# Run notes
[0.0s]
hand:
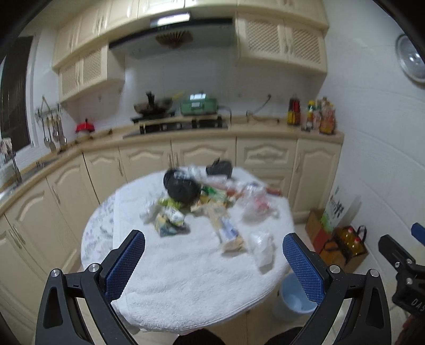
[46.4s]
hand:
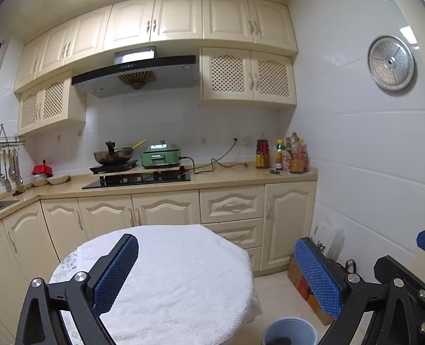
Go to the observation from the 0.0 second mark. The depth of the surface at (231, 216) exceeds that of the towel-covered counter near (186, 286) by 15 cm.
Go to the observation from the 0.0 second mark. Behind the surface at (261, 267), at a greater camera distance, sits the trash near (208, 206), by 12 cm.
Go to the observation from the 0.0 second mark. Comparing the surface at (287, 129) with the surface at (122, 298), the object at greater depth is the surface at (287, 129).
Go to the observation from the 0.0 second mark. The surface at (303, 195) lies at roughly 111 cm from the camera.
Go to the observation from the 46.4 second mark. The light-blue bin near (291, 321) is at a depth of 62 cm.
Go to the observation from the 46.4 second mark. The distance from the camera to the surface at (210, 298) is 29 cm.
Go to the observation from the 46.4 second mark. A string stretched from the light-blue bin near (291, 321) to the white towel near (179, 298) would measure 71 cm.
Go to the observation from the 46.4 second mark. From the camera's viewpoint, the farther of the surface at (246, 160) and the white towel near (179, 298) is the surface at (246, 160).
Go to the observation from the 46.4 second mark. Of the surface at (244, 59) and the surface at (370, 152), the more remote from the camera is the surface at (244, 59).
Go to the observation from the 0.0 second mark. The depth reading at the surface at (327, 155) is 94 cm.
